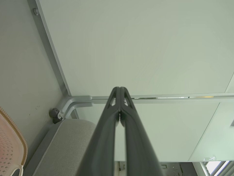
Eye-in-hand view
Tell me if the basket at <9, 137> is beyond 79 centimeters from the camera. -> no
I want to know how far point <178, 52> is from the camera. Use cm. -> In this image, the depth of point <178, 52> is roughly 69.4 centimeters.
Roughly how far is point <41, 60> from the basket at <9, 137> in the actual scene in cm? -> Straight-line distance, point <41, 60> to the basket at <9, 137>: 46.7 centimeters.
